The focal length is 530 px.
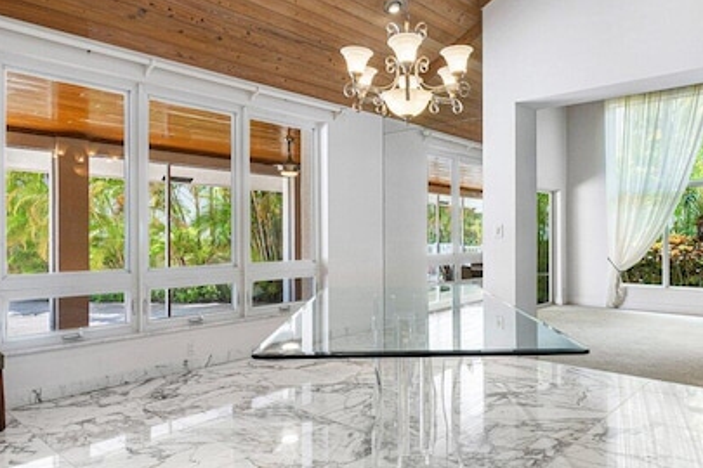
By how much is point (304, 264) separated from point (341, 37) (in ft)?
7.22

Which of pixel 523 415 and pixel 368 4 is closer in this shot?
pixel 523 415

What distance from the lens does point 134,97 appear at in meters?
4.41

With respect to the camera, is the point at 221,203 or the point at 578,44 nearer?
the point at 578,44

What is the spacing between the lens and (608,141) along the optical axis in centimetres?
765

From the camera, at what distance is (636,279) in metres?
7.48

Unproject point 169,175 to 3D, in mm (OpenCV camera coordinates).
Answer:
(-1500, -479, 4682)

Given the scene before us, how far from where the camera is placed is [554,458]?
2459mm

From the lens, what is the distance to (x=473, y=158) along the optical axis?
18.0 feet

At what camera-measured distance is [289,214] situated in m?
5.48

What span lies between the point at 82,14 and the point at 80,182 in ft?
3.80

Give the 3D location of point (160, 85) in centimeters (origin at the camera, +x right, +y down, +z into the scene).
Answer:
(-149, -117, 449)

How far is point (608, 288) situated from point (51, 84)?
7187 millimetres

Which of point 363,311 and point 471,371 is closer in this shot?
point 363,311

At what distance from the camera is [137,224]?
172 inches

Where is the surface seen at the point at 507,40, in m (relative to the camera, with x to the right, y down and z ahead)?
(1.41, -1.72, 4.68)

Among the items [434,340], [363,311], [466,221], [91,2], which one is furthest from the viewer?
[466,221]

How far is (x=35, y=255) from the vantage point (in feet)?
12.8

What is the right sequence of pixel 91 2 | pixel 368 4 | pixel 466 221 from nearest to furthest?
pixel 91 2
pixel 368 4
pixel 466 221

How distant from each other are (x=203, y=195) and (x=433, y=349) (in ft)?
11.8

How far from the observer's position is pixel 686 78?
12.1 feet

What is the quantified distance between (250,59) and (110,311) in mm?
2306

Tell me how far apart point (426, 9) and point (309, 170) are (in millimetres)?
1926
